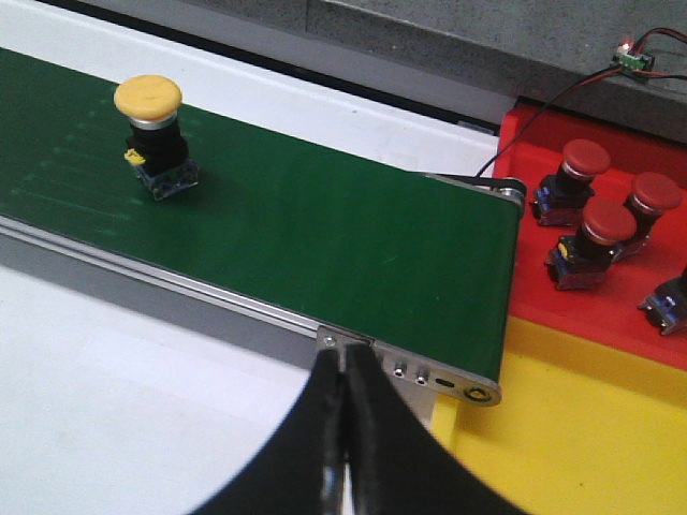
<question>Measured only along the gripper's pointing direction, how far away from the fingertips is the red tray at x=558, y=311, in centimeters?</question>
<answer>Along the tool axis, the red tray at x=558, y=311 sits beyond the tool tip by 28.2 centimeters.</answer>
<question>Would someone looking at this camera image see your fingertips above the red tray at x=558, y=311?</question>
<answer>No.</answer>
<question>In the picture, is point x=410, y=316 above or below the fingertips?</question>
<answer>Point x=410, y=316 appears above the fingertips in the picture.</answer>
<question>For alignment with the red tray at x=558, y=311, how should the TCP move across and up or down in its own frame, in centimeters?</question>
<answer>The sideways and vertical offset from the gripper's axis to the red tray at x=558, y=311 is 16.9 centimeters right and 12.8 centimeters down.</answer>
